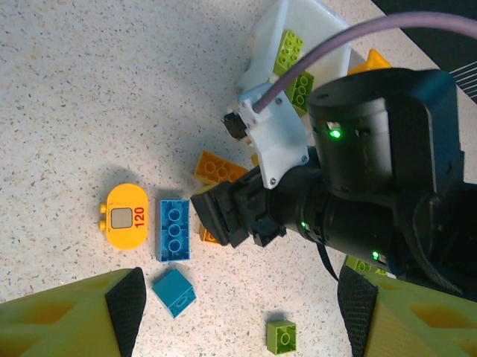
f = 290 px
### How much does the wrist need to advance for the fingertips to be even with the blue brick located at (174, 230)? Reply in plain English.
7.1 inches or so.

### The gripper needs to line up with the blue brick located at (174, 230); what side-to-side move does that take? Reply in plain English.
Something like 2.9 inches to the left.

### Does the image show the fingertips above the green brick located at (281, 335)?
Yes.

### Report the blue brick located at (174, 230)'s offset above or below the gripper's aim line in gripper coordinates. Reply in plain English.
In the gripper's frame, the vertical correction needed to align with the blue brick located at (174, 230) is 4.6 inches down.

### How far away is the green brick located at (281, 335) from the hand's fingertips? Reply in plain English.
approx 12.0 inches

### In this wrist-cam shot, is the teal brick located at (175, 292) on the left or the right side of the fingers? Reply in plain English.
Left for the teal brick located at (175, 292).

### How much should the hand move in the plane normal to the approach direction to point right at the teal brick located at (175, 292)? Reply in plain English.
Move 2.6 inches to the left and 6.4 inches down.

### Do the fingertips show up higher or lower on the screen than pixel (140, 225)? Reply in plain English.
In the image, the fingertips appear lower than pixel (140, 225).

